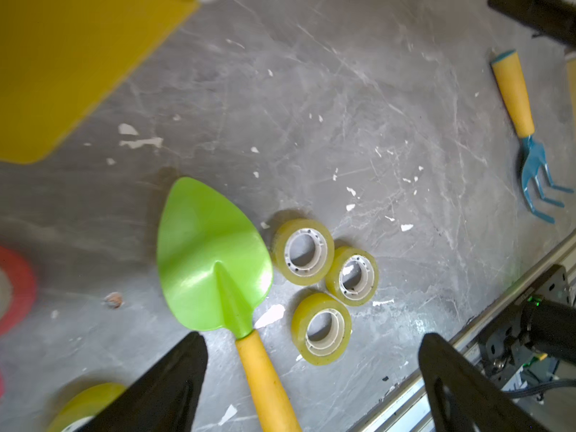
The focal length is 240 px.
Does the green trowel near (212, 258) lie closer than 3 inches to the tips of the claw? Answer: no
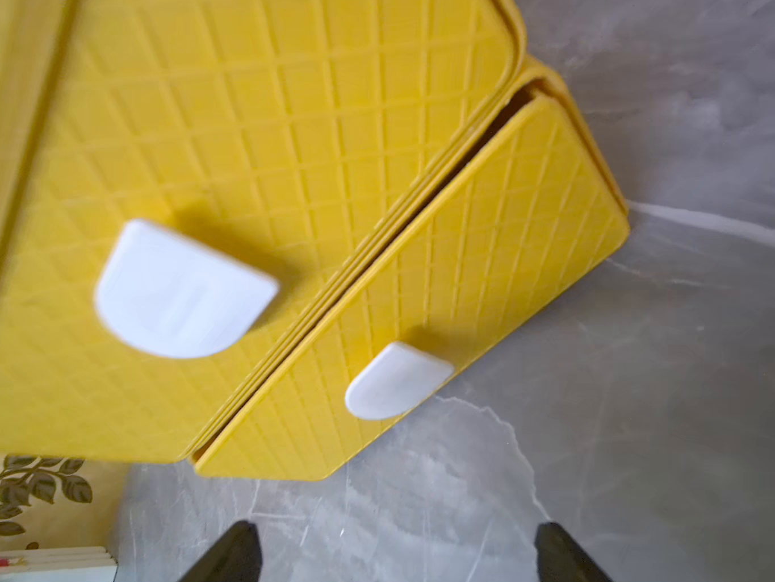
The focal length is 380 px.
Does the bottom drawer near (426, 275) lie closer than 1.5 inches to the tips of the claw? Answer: no
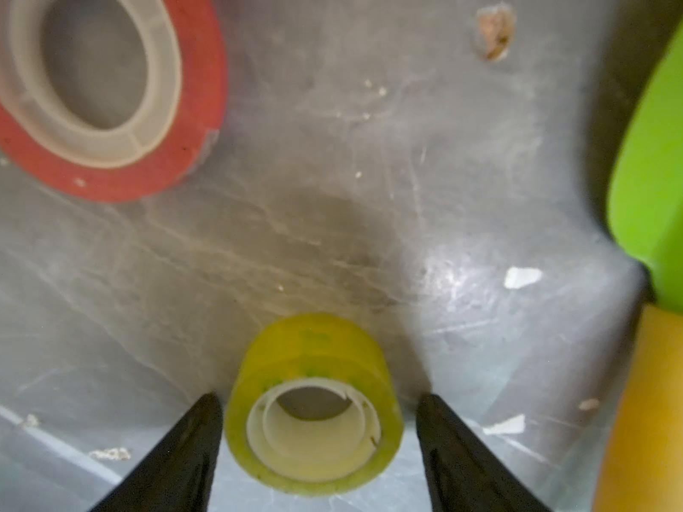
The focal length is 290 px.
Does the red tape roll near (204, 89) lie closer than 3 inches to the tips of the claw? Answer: no
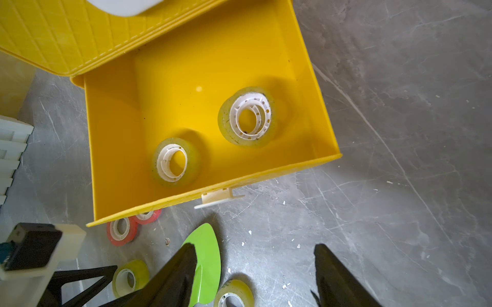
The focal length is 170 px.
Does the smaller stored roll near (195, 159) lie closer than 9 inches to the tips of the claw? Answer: yes
